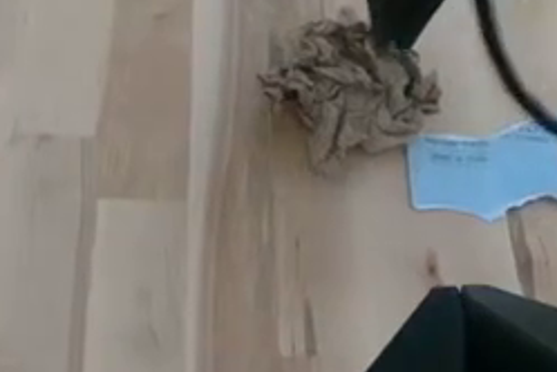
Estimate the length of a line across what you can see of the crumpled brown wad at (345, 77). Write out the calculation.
True span ≈ 9.1 cm
Endpoints: (308, 22), (393, 147)
Apparent span = √((393 − 308)² + (147 − 22)²) = 151 px
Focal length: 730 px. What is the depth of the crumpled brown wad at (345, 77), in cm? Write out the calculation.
Distance from the camera = focal length × true span / apparent span = 730 × 9.1 / 151 = 44.0 cm
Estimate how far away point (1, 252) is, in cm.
33.3
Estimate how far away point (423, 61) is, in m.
0.455
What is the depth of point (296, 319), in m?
0.358
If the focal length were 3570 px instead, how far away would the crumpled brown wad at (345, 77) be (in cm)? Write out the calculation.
Distance from the camera = focal length × true span / apparent span = 3570 × 9.1 / 151 = 215.1 cm
